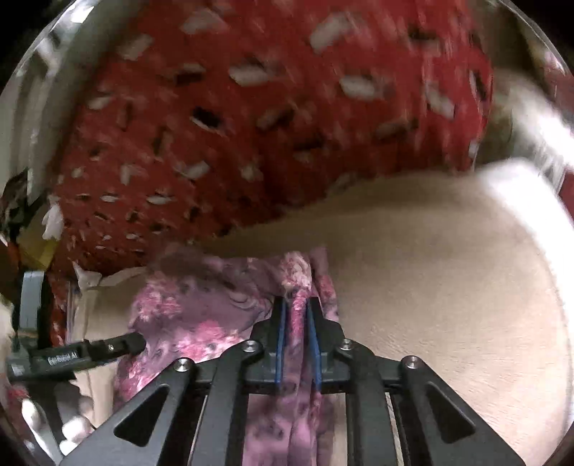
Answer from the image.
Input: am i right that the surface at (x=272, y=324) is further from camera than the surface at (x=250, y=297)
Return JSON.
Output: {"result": false}
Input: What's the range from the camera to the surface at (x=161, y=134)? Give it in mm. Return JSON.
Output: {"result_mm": 184}
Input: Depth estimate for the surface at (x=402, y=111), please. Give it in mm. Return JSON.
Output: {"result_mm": 155}
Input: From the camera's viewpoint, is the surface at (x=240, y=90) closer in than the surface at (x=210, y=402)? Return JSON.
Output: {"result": false}
